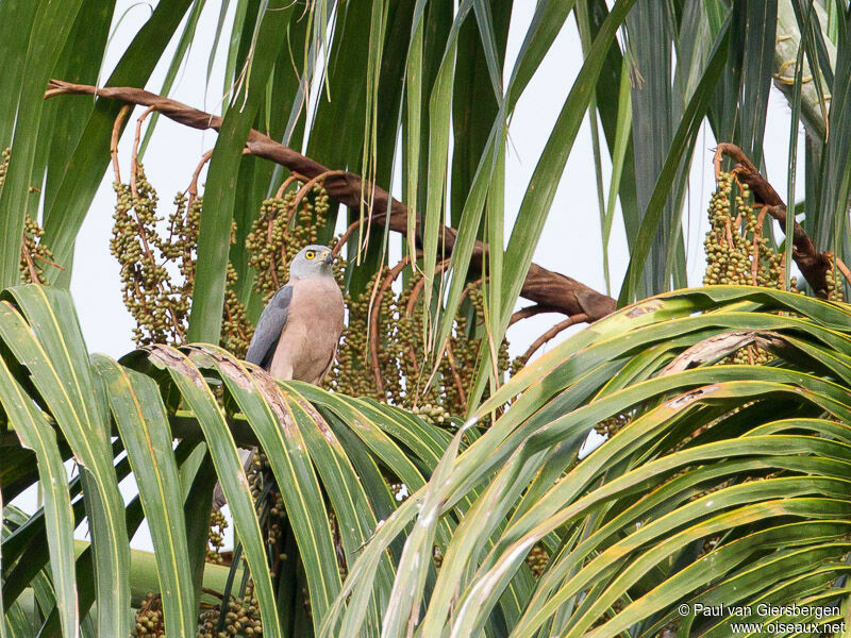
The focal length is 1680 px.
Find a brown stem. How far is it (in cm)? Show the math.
Pixel: (351, 195)
Endpoints: (53, 80), (611, 309)
Span in pixels = sqrt((611 - 53)**2 + (309 - 80)**2) = 603 px
Actual span ~ 55.0 cm
Depth = focal length * actual span / span in pixels = 1680 * 55.0 / 603 = 153.2 cm
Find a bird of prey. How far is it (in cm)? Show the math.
Pixel: (298, 328)
Endpoints: (219, 508), (330, 249)
Span in pixels = sqrt((330 - 219)**2 + (508 - 249)**2) = 282 px
Actual span ~ 32.9 cm
Depth = focal length * actual span / span in pixels = 1680 * 32.9 / 282 = 196.0 cm
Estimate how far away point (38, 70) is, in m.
1.356
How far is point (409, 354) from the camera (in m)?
1.430
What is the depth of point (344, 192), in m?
1.539
